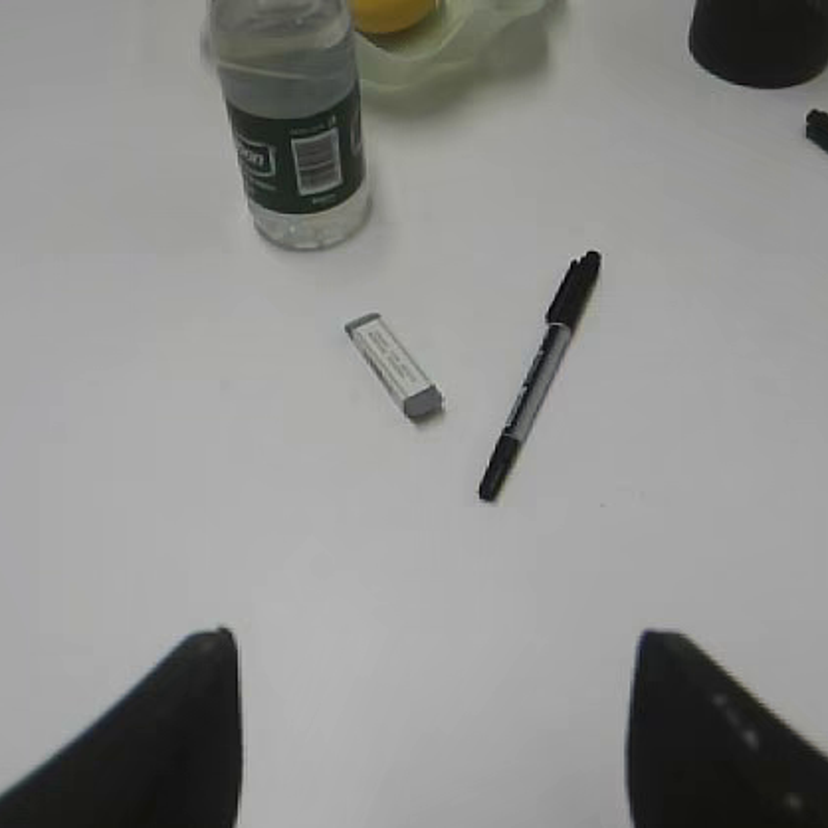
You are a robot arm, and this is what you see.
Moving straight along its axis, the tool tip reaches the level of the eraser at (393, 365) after 30cm.
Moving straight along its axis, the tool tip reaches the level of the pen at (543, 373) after 30cm.
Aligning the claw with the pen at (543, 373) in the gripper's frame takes 5cm to the right and 5cm down.
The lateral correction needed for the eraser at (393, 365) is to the left.
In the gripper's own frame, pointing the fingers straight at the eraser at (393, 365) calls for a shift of 1cm to the left and 5cm down.
